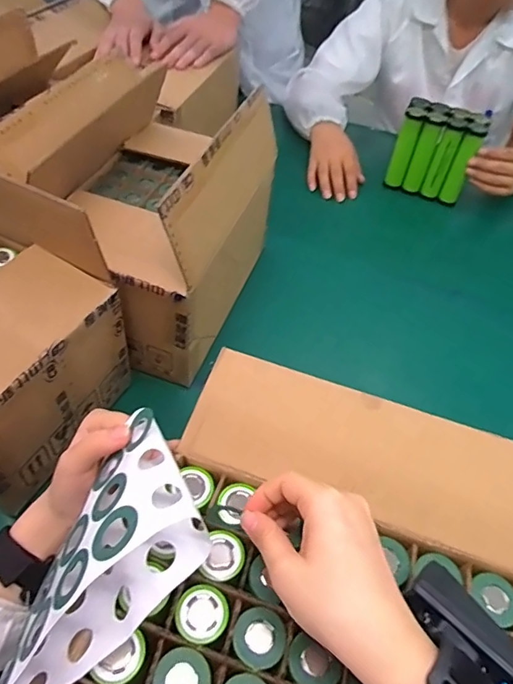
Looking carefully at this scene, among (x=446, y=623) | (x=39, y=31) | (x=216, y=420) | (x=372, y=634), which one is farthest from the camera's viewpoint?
(x=39, y=31)

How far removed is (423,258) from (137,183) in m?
0.483

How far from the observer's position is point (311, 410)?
388mm

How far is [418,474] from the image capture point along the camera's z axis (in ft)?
1.208

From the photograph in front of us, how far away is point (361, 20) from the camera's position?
3.374ft

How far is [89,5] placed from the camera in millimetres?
851

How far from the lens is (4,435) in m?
0.403

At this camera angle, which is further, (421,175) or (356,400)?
(421,175)

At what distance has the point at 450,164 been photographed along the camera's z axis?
33.07 inches

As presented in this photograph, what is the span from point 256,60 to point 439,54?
38.6 centimetres

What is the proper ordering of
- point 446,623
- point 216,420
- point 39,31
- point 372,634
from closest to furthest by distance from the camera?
point 372,634 → point 446,623 → point 216,420 → point 39,31

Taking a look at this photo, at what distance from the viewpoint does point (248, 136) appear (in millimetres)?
547

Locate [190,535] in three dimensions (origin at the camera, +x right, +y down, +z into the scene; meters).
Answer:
(-0.039, 0.113, 0.287)

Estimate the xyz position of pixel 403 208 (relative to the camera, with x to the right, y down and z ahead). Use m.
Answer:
(0.269, -0.245, 0.896)

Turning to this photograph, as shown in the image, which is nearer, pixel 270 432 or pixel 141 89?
pixel 270 432

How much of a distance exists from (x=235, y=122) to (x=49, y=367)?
1.037 feet

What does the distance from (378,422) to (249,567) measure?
146 mm

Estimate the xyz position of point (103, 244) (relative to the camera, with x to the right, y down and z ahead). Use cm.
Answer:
(-16.5, -10.5, 52.8)

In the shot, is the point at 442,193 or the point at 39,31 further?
the point at 442,193

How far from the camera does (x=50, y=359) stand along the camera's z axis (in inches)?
16.53

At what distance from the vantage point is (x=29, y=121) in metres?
0.530

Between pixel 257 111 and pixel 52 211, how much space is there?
287 mm

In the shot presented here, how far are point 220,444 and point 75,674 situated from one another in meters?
0.165
